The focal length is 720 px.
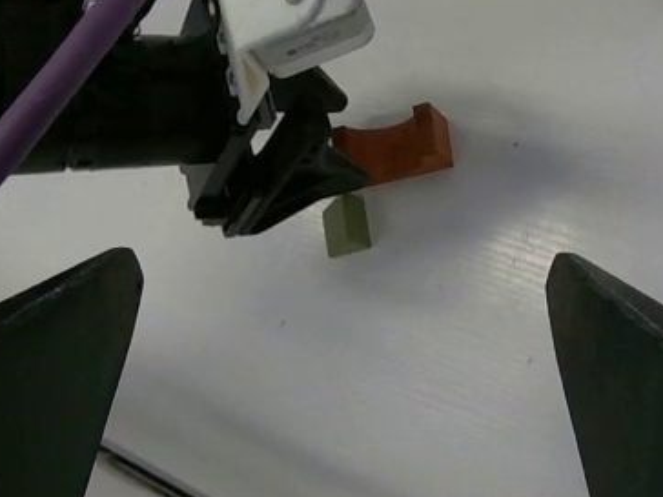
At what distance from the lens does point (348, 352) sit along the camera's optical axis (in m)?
0.405

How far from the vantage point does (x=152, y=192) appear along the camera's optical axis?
490 mm

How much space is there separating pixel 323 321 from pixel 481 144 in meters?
0.134

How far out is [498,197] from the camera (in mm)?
377

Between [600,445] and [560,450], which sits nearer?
[600,445]

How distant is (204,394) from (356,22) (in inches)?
11.05

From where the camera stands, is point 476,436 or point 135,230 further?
point 135,230

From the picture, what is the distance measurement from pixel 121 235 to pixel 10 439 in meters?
0.408

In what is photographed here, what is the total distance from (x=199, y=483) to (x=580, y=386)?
13.84 inches

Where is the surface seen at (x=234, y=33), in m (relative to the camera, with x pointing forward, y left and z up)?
(0.232, 0.032, 0.071)

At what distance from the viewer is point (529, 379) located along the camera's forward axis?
0.358m

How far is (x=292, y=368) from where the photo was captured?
1.379ft

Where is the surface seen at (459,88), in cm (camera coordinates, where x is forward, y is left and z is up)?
(39.6, -7.3, 9.1)

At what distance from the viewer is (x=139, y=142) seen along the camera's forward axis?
28.3 cm

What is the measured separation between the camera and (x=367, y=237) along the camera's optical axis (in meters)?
0.404

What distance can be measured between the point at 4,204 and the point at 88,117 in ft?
1.077

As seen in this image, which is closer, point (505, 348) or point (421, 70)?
point (505, 348)

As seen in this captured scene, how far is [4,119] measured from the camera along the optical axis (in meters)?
0.138

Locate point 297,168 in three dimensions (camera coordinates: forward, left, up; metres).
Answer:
(0.314, 0.015, 0.035)

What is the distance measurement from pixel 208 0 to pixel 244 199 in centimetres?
8.6

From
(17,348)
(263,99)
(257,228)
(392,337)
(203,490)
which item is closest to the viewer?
(17,348)

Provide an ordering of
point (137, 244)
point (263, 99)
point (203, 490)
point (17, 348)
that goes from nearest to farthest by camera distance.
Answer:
point (17, 348) < point (263, 99) < point (203, 490) < point (137, 244)

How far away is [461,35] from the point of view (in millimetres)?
400
